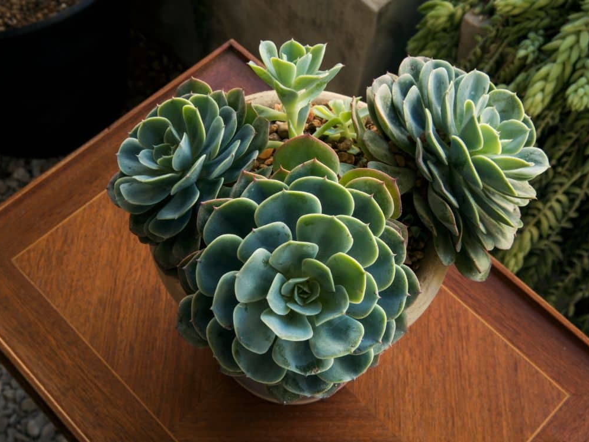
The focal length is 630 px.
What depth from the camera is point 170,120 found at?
1.81 ft

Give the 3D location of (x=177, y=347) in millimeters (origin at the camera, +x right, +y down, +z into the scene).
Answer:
(-137, 148, 746)

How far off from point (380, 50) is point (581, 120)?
1.32 ft

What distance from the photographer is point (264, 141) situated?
55 cm

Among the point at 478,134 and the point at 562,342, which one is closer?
the point at 478,134

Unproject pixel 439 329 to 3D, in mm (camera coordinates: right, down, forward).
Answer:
(179, 133, 780)

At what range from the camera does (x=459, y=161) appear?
51 cm

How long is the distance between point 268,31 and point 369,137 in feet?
3.02

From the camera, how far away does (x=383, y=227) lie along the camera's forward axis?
47 centimetres

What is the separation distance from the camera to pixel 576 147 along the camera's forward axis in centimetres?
101

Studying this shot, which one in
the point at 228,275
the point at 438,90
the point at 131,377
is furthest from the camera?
the point at 131,377

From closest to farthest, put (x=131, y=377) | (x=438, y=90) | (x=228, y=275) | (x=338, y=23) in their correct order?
(x=228, y=275), (x=438, y=90), (x=131, y=377), (x=338, y=23)

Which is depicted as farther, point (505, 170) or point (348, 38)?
point (348, 38)

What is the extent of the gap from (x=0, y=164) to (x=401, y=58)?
1.01 meters

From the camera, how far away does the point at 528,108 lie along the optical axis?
0.94 metres

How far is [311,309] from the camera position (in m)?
0.45

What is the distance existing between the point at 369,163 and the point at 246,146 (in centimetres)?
10

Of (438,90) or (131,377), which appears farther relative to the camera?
(131,377)

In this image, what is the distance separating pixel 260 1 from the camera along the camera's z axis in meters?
1.34

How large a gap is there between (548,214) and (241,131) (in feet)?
2.18

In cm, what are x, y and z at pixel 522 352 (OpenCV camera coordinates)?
(28, 16, 76)

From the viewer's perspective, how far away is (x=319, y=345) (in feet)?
1.47
